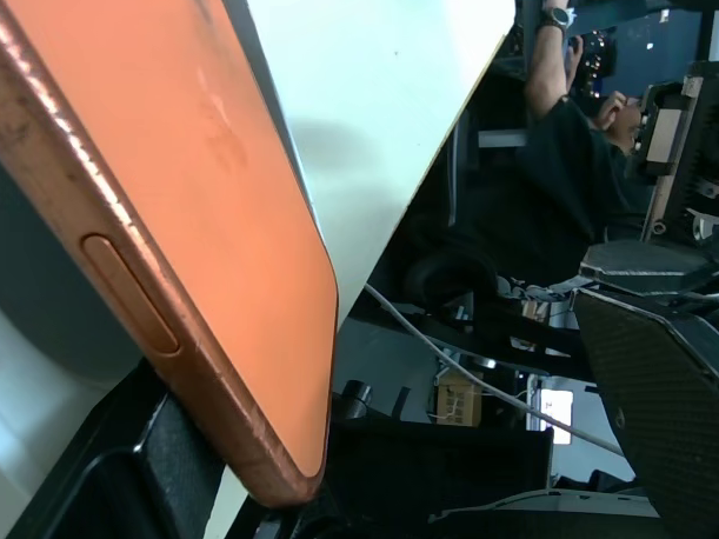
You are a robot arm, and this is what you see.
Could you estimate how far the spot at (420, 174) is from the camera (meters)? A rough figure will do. Around 0.29 m.
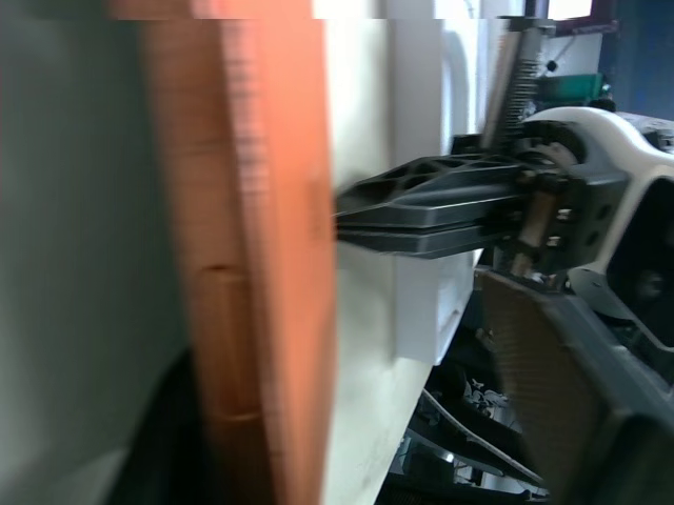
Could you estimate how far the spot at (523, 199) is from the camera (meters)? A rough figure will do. Around 0.14 m.
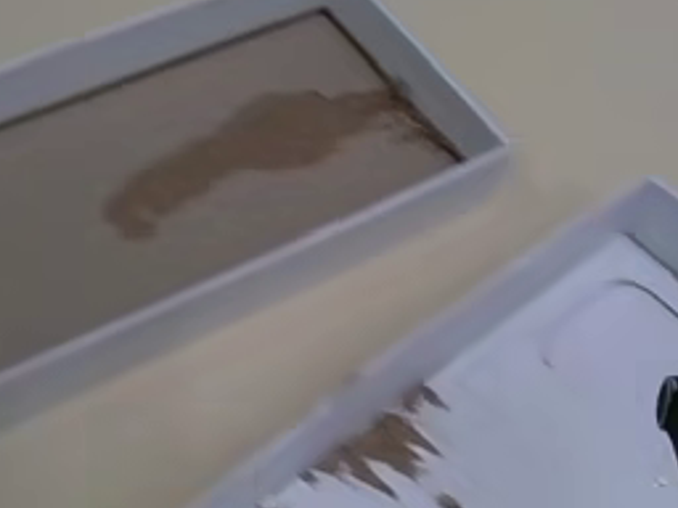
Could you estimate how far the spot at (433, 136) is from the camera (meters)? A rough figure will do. Around 0.35 m.
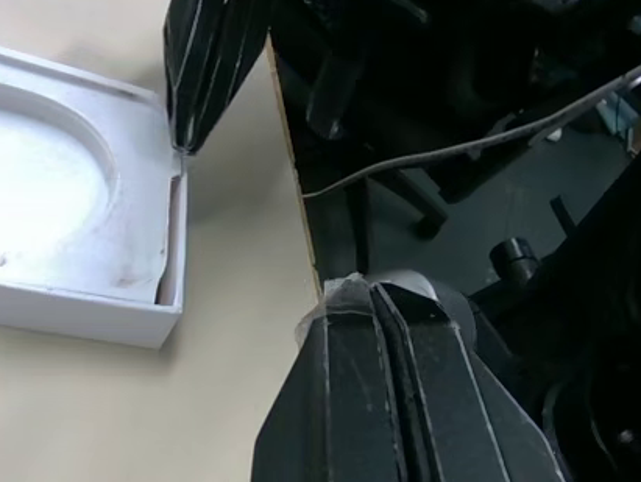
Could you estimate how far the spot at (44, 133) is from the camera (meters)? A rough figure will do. Around 0.21 m.
